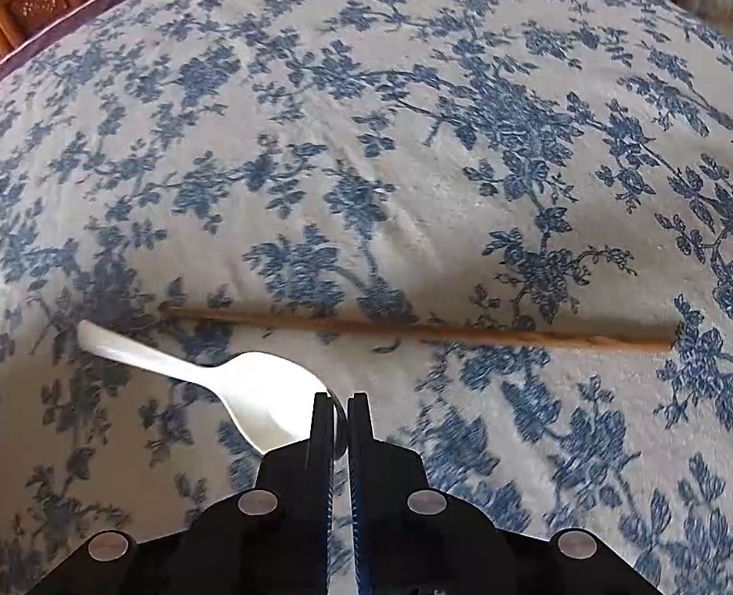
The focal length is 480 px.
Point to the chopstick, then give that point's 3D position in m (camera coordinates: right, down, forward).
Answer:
(420, 332), at (0.021, 0.013, 0.182)

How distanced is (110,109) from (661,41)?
0.408 m

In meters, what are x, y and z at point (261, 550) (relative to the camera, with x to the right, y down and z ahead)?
(-0.017, 0.042, 0.070)

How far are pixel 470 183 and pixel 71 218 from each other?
9.09 inches

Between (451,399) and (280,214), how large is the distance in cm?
11.7

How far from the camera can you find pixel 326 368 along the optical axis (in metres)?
0.181

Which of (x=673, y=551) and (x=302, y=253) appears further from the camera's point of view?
(x=302, y=253)

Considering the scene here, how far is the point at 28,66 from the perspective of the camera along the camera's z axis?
0.416m

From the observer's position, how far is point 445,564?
0.065 m

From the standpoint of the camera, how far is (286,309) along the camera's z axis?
7.73 inches

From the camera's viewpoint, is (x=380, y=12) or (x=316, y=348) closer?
(x=316, y=348)

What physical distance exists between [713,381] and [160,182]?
11.39 inches

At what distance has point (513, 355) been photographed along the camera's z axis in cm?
17.2

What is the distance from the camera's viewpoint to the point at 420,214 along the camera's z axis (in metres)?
0.210

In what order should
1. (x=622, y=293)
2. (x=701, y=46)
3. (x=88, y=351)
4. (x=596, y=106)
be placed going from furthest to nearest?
1. (x=701, y=46)
2. (x=596, y=106)
3. (x=88, y=351)
4. (x=622, y=293)

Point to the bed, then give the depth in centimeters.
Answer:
(420, 85), 25.6 centimeters

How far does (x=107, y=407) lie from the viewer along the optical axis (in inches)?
7.33

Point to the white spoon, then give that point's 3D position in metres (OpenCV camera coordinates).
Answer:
(264, 387), at (-0.037, 0.033, 0.171)

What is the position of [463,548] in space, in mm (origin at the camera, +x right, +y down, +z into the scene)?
(16, 40, 68)

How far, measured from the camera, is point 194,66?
313mm
